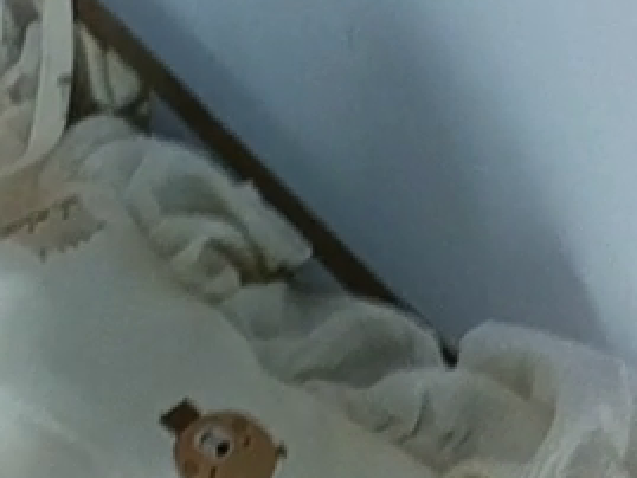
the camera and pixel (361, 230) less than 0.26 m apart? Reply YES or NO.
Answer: NO
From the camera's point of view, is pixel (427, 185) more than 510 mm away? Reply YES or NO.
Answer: NO
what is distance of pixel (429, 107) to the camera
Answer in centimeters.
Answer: 35.8 cm
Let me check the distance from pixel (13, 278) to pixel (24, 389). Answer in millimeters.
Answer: 28 mm
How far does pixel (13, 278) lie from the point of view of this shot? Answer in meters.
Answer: 0.196 m
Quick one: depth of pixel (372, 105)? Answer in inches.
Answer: 14.3 in
